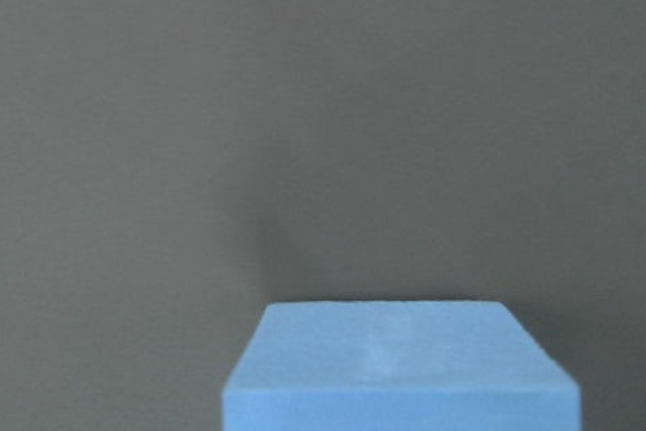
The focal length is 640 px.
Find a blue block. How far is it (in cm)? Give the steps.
Location: (339, 383)
Endpoints: (226, 384), (576, 384)
Span in the image = 576 − 226 = 350 px
Real span ≈ 6.5 cm
Distance = focal length × real span ÷ span in the image = 640 × 6.5 ÷ 350 = 11.9 cm
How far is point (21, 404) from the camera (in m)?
0.174
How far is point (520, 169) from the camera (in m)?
0.176
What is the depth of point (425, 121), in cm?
17.6
